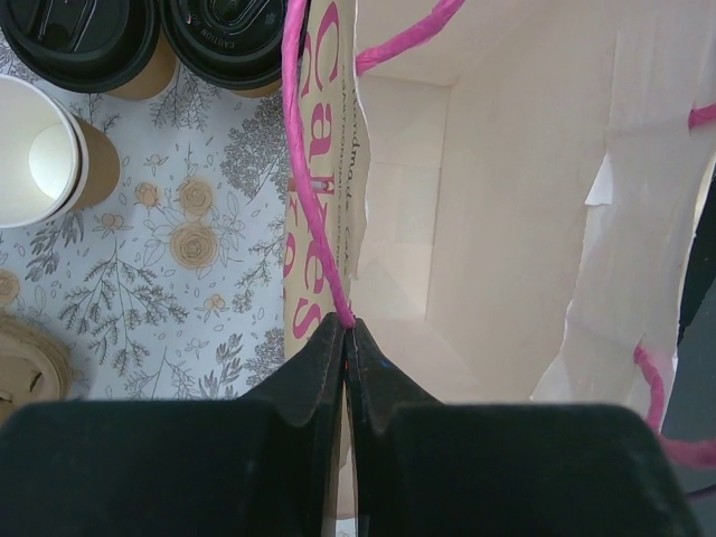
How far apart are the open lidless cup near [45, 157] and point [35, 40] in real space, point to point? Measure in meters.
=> 0.111 m
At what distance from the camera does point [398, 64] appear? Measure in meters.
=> 0.308 m
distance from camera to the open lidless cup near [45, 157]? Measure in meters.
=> 0.328 m
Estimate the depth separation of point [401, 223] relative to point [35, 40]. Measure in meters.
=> 0.115 m
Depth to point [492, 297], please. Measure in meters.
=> 0.265 m
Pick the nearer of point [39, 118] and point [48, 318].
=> Point [39, 118]
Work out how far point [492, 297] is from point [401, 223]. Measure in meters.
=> 0.116 m
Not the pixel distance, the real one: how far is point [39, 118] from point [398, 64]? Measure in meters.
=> 0.250 m
